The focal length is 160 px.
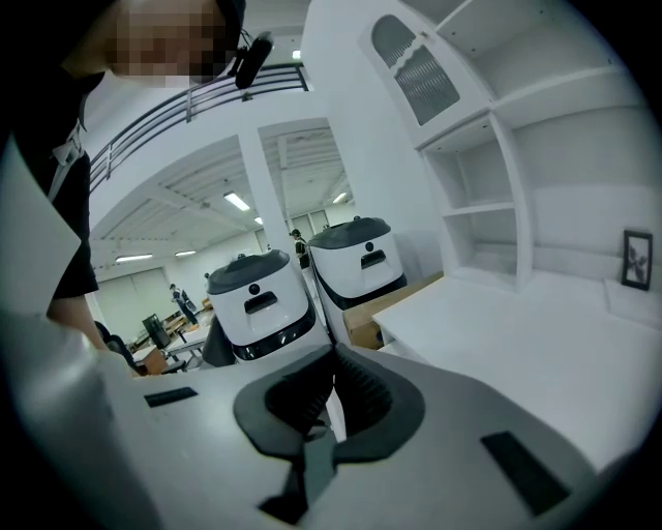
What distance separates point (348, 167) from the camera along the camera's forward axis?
4.861 feet

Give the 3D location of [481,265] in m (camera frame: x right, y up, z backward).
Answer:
(0.610, 0.018, -0.514)

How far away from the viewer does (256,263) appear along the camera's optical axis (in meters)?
0.739

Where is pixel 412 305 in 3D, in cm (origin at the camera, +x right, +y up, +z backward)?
(25.3, -12.0, -48.1)

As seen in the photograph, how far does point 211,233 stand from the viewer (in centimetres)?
359.6

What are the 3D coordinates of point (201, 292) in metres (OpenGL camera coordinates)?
(-4.016, -0.677, -3.795)

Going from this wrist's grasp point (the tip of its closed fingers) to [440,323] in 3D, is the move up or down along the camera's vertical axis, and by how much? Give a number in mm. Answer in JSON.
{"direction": "down", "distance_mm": 90}

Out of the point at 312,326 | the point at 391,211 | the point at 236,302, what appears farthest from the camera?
the point at 391,211

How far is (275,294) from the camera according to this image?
2.561ft

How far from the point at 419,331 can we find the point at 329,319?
814 mm

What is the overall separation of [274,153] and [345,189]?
7.516ft

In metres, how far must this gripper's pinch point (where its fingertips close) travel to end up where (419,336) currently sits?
0.344

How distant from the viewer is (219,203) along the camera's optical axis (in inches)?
112.34

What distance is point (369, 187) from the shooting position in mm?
1283

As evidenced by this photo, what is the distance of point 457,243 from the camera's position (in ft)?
1.785

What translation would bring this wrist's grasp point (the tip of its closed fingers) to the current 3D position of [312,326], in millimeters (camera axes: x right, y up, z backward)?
(-132, -292, -804)

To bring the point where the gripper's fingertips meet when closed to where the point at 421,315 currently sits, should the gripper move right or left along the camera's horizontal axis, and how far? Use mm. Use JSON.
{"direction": "right", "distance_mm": 261}

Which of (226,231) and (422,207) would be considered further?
(226,231)

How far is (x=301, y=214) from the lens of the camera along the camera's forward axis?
13.795 ft

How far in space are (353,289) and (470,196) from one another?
0.750 meters

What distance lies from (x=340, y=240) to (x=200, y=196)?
10.388 ft

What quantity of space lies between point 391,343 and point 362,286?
0.407m

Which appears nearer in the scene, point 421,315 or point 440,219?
point 421,315

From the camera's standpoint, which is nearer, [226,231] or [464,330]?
[464,330]

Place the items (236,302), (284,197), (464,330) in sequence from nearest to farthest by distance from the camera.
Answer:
(464,330)
(236,302)
(284,197)

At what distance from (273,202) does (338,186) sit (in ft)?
10.324

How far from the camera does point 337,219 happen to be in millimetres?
4282
